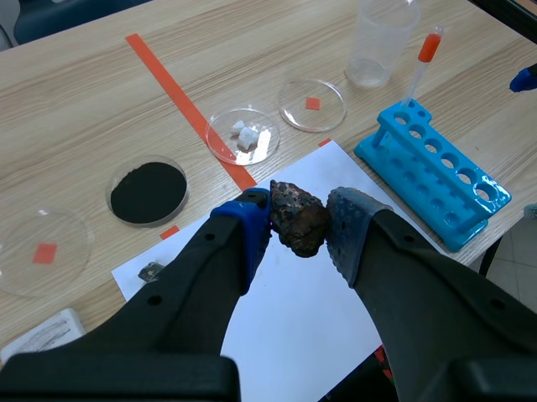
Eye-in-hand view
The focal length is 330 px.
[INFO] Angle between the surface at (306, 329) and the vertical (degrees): 90°
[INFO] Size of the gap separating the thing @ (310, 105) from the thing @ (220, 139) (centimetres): 1.7 centimetres
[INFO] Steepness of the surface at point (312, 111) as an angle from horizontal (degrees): 0°
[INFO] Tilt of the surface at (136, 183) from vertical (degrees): 88°
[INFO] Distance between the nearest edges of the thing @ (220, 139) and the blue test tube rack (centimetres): 9.4 centimetres
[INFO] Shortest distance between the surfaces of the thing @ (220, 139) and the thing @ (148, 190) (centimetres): 4.6 centimetres
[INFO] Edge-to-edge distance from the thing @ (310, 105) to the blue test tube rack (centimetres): 4.4 centimetres
